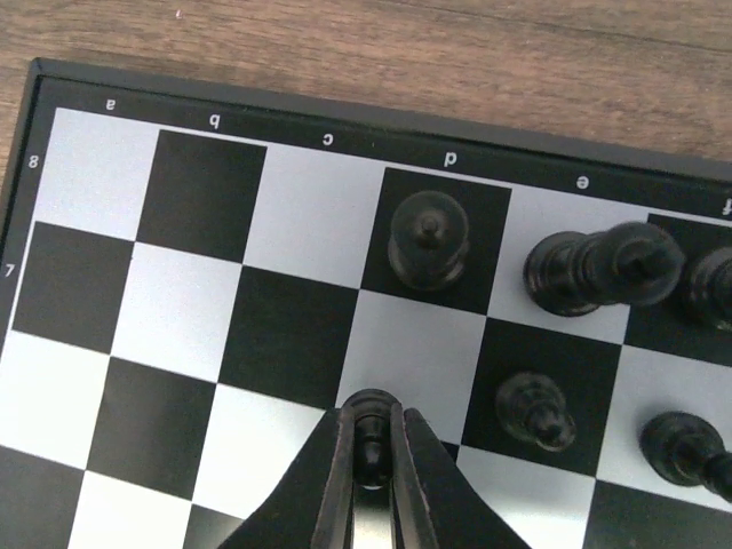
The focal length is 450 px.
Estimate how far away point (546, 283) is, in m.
0.10
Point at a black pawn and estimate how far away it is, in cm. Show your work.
Pixel: (682, 446)
Edge pixels: (681, 485), (702, 419)
Size in the image = sqrt((702 - 681)^2 + (485 - 419)^2) = 69 px
Real size ≈ 1.5 cm
Depth = focal length * real size / size in the image = 450 * 1.5 / 69 = 9.8 cm
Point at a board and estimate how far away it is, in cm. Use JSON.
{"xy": [201, 294], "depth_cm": 11.8}
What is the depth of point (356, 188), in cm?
11.3
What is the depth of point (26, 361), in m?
0.12
